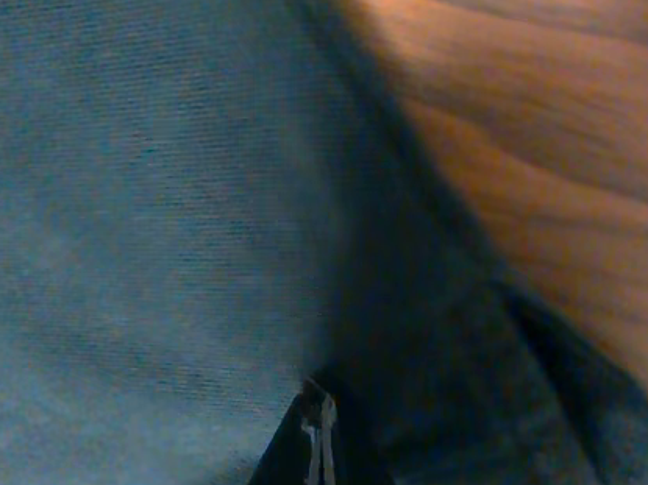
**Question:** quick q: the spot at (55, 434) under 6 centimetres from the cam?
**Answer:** no

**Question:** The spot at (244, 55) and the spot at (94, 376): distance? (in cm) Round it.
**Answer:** The distance is about 7 centimetres.

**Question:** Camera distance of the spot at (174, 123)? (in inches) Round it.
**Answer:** Roughly 4 inches.

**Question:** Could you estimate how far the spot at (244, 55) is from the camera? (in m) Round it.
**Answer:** Close to 0.08 metres.

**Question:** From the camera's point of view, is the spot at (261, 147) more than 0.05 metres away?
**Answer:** yes

